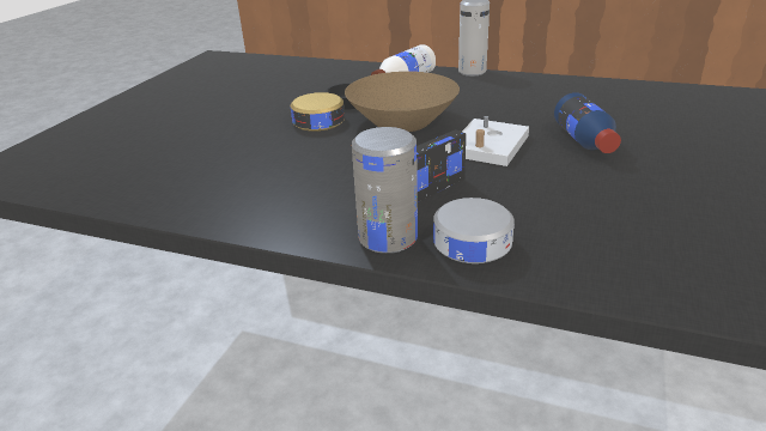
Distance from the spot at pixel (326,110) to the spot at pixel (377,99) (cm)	10.6
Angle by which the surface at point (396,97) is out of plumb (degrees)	43
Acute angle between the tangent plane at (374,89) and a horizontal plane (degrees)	50
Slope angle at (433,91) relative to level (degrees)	49
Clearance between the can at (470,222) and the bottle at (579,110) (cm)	22.0
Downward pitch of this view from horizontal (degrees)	32
